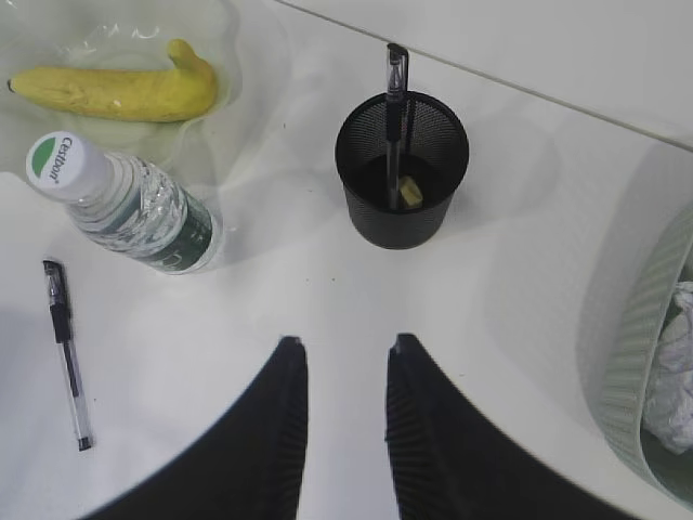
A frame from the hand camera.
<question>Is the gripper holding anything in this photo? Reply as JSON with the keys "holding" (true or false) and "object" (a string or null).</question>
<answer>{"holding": false, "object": null}</answer>
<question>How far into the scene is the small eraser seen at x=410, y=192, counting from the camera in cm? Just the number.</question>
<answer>39.5</answer>
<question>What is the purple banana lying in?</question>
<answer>The banana is yellow, not purple, and it is lying in a pale, see-through bowl or dish.</answer>
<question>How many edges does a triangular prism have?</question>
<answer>Nine edges</answer>
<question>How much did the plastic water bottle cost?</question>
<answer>The photo doesn't show what the bottle cost, so I can't tell.</answer>
